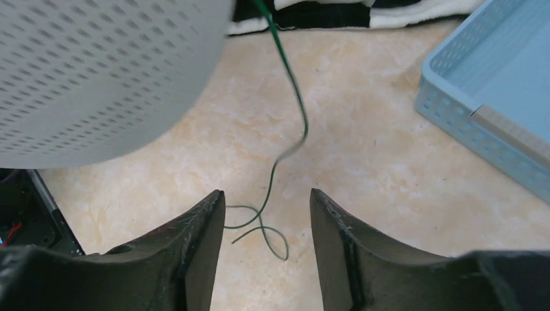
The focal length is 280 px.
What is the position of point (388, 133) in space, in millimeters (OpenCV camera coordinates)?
(136, -28, 334)

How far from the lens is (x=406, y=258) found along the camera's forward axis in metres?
0.064

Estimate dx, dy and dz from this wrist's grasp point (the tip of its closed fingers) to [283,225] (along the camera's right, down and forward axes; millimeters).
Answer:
(13, 59, 178)

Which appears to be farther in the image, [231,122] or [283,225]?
[231,122]

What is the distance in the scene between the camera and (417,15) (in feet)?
1.185

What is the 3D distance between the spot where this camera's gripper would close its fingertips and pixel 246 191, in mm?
206

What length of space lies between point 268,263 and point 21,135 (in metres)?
0.266

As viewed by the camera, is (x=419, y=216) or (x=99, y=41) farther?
(x=419, y=216)

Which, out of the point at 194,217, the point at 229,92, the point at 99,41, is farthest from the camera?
the point at 229,92

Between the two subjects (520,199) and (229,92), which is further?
(229,92)

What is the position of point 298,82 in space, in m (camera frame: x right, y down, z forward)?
(0.031, -0.103, 0.388)

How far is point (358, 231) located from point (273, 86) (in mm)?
329

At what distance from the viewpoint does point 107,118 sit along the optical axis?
0.096 m

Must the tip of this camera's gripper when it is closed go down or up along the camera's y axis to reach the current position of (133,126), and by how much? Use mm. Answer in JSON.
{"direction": "up", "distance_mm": 32}

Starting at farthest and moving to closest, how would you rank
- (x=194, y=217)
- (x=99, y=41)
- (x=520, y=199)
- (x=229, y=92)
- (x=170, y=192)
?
(x=229, y=92) > (x=170, y=192) > (x=520, y=199) > (x=194, y=217) > (x=99, y=41)

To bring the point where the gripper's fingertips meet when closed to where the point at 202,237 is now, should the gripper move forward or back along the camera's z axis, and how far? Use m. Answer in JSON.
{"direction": "back", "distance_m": 0.054}

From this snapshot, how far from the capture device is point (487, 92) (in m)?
0.319

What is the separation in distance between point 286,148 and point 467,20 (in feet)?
0.746

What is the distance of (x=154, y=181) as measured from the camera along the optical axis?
0.388 meters

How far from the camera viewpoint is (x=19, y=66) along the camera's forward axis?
7.6cm

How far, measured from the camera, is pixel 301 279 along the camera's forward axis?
11.92 inches

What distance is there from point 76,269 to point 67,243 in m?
0.445

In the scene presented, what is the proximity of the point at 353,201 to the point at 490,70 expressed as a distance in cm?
22.6

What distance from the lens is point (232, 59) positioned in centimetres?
42.8

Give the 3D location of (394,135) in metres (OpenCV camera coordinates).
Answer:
(0.142, -0.027, 0.332)

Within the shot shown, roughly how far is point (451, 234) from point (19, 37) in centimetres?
34.3

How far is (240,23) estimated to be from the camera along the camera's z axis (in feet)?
1.411
